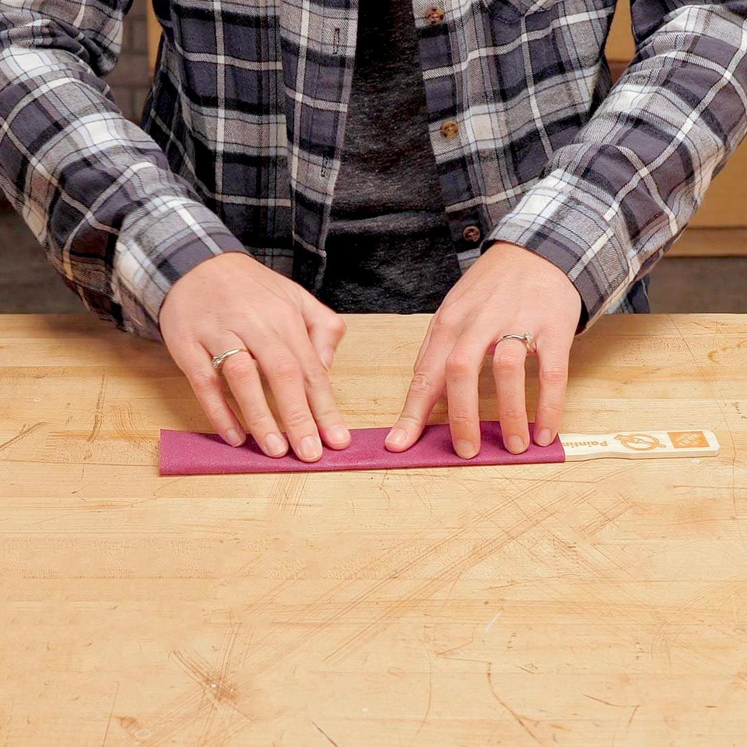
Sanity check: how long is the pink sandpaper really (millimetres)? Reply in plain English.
The maximum extent of the pink sandpaper is roughly 273 mm.
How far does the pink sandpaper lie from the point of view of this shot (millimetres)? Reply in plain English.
The z-distance from the camera to the pink sandpaper is 918 mm.
